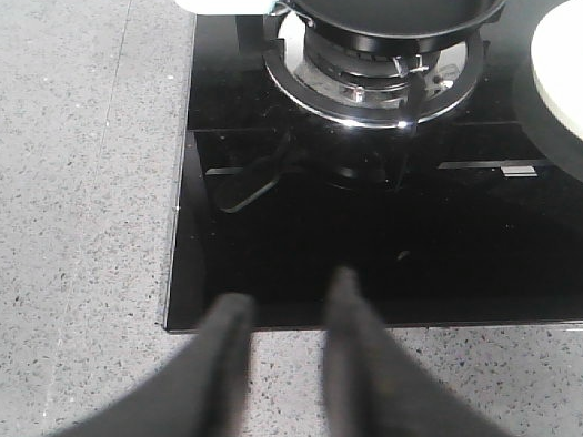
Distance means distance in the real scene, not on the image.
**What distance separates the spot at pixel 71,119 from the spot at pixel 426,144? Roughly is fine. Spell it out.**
two hundred sixty-eight millimetres

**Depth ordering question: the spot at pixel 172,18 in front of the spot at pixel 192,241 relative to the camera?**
no

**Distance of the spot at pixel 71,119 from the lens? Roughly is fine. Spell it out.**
four hundred sixteen millimetres

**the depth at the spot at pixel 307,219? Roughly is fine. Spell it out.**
three hundred sixty-six millimetres

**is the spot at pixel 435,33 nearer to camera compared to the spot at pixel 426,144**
yes

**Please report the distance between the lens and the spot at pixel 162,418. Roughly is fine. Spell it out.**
seventy-one millimetres

